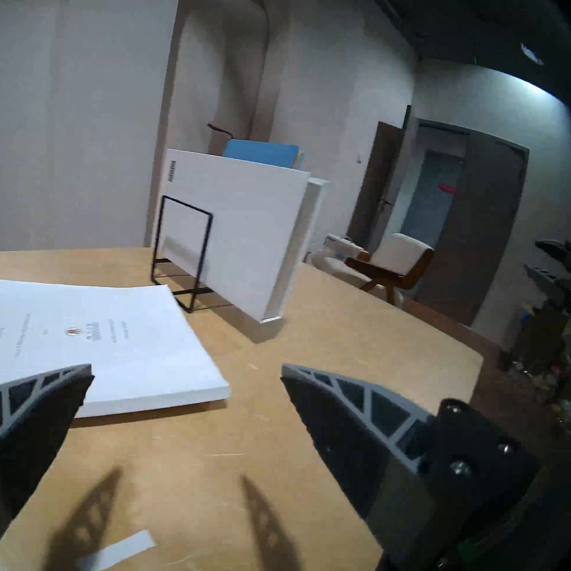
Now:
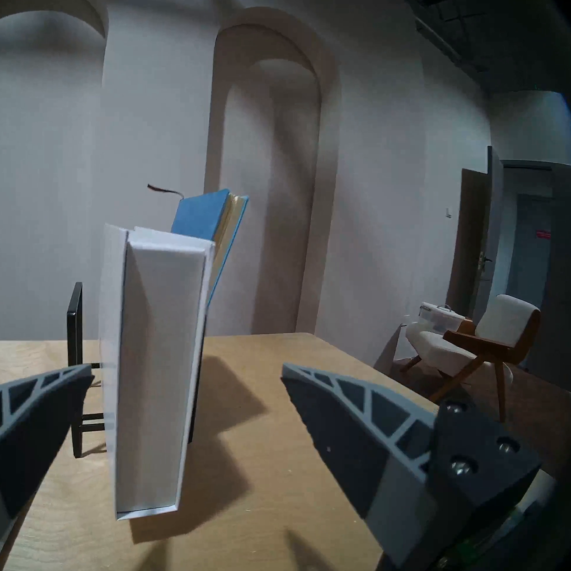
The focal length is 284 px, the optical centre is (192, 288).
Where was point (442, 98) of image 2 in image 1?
[375, 54]
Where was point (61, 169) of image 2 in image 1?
[11, 80]
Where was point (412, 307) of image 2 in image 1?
[318, 237]
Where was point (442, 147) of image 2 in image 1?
[365, 99]
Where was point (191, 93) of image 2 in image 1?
[157, 16]
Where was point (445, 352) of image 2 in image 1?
[345, 274]
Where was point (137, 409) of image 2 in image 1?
[285, 260]
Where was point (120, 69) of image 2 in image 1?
out of view
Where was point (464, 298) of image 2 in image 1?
[362, 233]
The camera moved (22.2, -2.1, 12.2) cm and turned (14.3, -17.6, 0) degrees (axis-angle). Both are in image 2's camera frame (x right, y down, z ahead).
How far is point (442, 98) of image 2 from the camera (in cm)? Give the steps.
Match in image 1: (375, 54)
Lens distortion: too large to triangulate
Estimated depth ≈ 201.6 cm
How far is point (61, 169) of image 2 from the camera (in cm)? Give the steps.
Match in image 1: (11, 80)
Lens distortion: too large to triangulate
Estimated depth ≈ 129.1 cm
